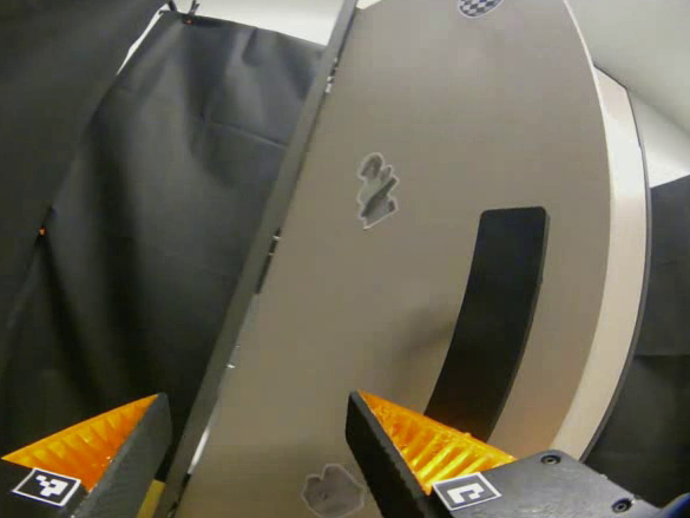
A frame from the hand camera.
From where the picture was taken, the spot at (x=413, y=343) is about 22.5 cm away.
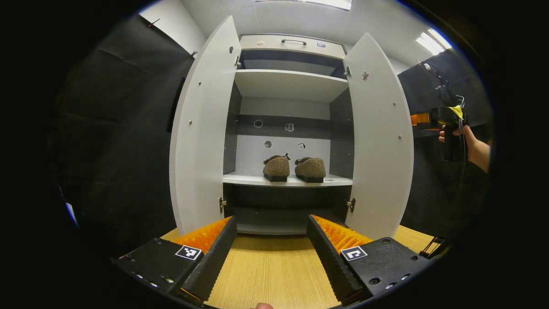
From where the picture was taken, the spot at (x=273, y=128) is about 71.4 cm away.
